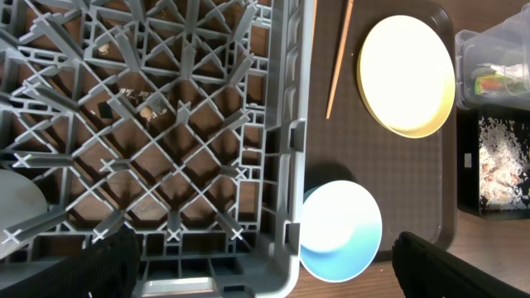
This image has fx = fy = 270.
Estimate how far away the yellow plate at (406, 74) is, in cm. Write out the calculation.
Actual size: about 18.3 cm
Edges: (391, 17), (420, 136)
Size in the image = sqrt((420 - 391)^2 + (136 - 17)^2) = 122 px
Distance from the camera = focal length * actual size / size in the image = 270 * 18.3 / 122 = 40.5 cm
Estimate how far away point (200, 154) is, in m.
0.31
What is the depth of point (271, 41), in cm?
33.2
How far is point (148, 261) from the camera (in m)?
0.27
